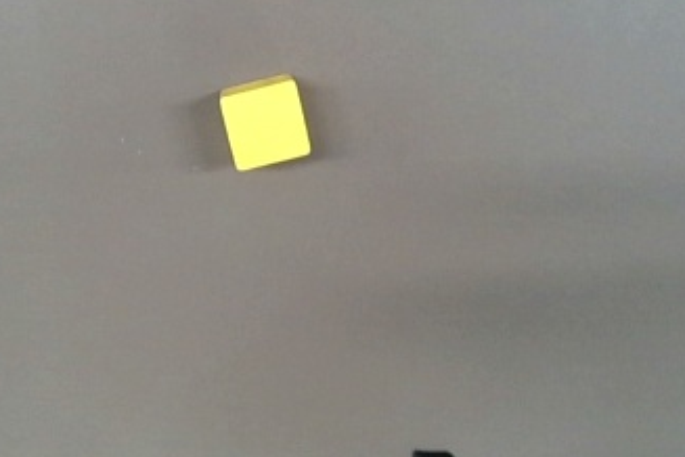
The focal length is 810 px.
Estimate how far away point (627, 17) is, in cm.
55.2
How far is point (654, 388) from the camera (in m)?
0.61
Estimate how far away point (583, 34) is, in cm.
55.5
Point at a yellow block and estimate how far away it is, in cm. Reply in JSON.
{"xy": [262, 110], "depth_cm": 51.4}
